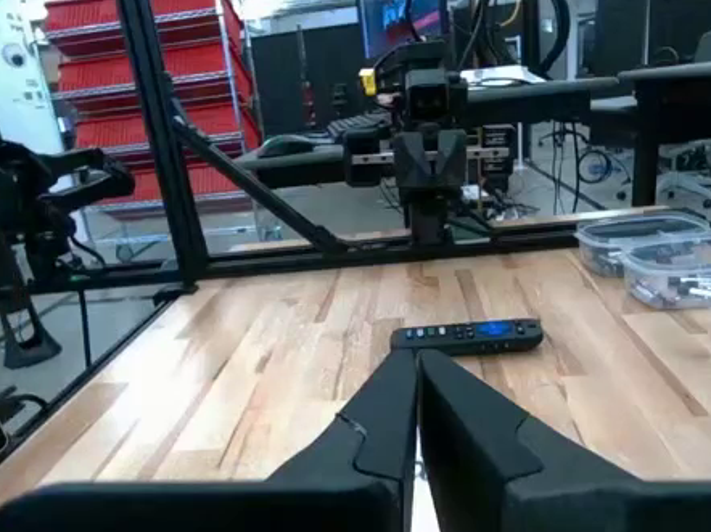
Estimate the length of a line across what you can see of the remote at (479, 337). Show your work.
Actual size ≈ 13.6 cm
Opposite edges: (391, 345), (542, 333)
Size in pixels = √((542 − 391)² + (345 − 333)²) = 151 px
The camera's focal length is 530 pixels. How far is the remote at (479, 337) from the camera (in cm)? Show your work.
Distance = focal length × actual size / size in pixels = 530 × 13.6 / 151 = 47.7 cm
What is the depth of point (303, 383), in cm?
47.6
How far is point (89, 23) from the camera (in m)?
3.32
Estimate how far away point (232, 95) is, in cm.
330.0
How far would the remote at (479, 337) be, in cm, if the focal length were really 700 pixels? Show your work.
Distance = focal length × actual size / size in pixels = 700 × 13.6 / 151 = 63.0 cm
